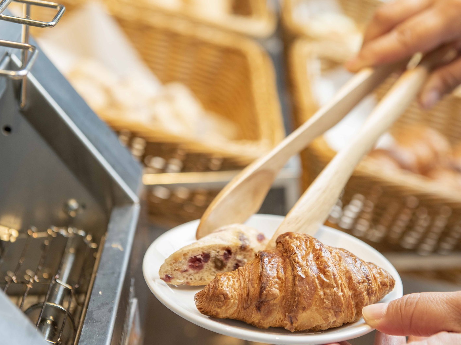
sensor-to-sliced bread with cranberries seen at [212, 255] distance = 47.5 cm.
approx. length of the white ceramic plate seen at [238, 327] = 18.4 cm.
depth of the white ceramic plate seen at [238, 327] = 43.9 cm.
